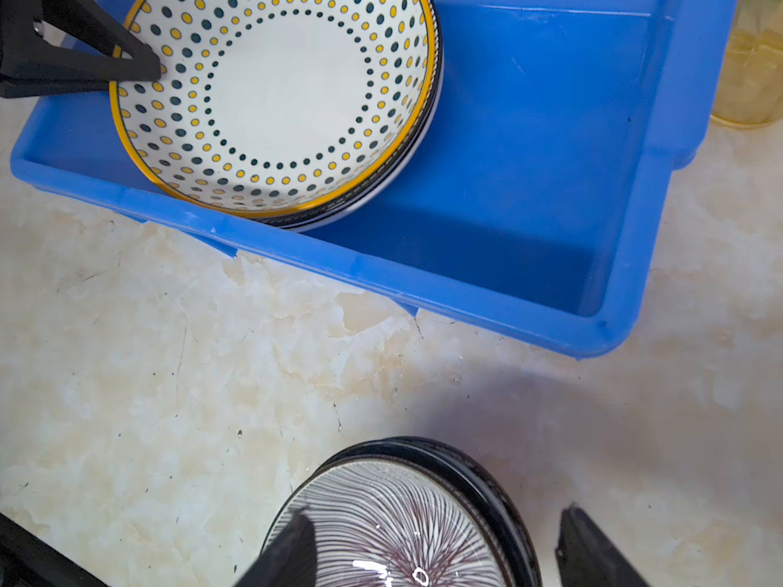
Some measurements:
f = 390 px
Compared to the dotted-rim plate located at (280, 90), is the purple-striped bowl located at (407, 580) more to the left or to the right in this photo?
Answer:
right
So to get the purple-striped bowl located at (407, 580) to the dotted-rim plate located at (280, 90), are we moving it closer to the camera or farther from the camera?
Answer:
farther
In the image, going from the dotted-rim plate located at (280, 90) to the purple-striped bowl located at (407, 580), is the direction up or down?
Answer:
down
